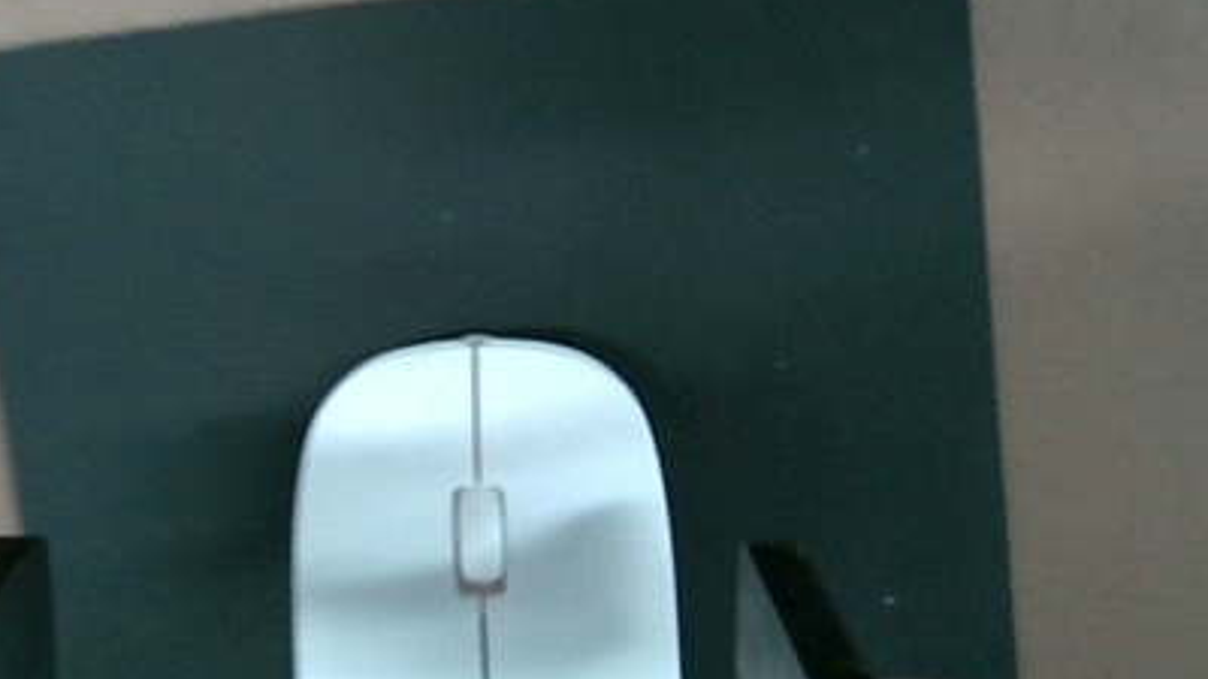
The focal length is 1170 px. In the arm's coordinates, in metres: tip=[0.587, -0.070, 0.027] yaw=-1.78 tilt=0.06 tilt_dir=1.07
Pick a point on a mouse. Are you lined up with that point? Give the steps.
Mouse: pixel (478, 592)
Going straight down, the gripper lands at: (403, 580)
Offset right in the image ≈ 0.012 m
Offset up in the image ≈ -0.003 m
Image right, in the arm's axes = (cos(yaw), sin(yaw)) = (cos(-1.78), sin(-1.78)) = (-0.208, -0.978)
Image up, in the arm's axes = (-sin(yaw), cos(yaw)) = (0.978, -0.208)
Move = offset right · image right + offset up · image up = 0.012 · (-0.208, -0.978) + (-0.003) · (0.978, -0.208) = (-0.005, -0.011) m
Target = tip + move = (0.587, -0.070) + (-0.005, -0.011) = (0.582, -0.081) m
Length of the move = √((-0.005)² + (-0.011)²) = 0.012 m
Lined up (within 0.02 m)? 0.012 < 0.02, so yes
